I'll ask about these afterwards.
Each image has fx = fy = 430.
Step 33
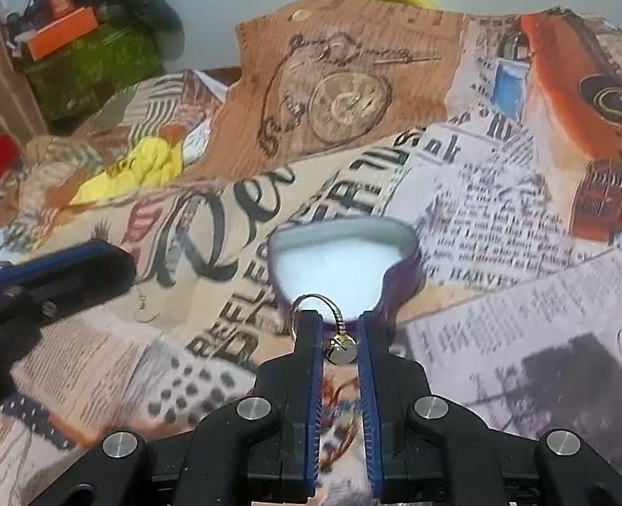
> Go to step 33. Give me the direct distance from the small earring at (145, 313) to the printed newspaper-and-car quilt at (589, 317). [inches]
12.4
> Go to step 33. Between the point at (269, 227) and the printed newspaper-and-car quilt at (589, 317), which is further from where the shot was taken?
point at (269, 227)
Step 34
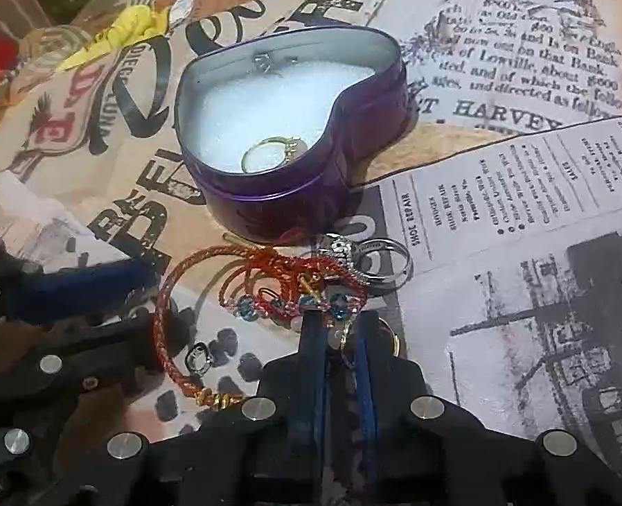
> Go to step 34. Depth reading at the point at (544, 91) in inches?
6.4
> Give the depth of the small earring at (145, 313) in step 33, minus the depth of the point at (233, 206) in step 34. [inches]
6.7
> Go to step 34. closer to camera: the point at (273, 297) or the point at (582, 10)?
point at (273, 297)
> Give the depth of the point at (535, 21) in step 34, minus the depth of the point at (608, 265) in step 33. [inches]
-2.6
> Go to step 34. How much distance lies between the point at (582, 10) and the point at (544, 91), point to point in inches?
3.3
